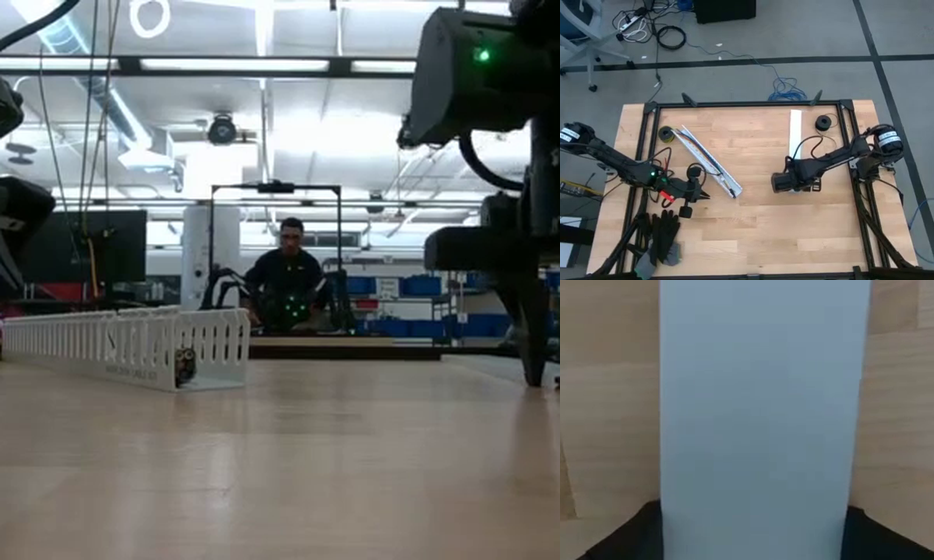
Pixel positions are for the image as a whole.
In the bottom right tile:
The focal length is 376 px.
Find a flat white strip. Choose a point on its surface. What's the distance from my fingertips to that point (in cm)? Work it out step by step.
Where the fingertips would meet: pixel (750, 522), depth ≈ 10.9 cm
Flat white strip: pixel (765, 423), depth ≈ 9.0 cm
Forward = object depth - fingertip depth = 9.0 - 10.9 = -1.9 cm
Right of the fingertips ≈ 0.2 cm
Down from the fingertips ≈ -2.7 cm
Total distance = √(forward² + right² + down²) = √((-1.9)² + 0.2² + (-2.7)²) = 3.3 cm
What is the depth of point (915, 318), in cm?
9.2
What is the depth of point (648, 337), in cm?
9.4
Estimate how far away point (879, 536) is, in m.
0.083
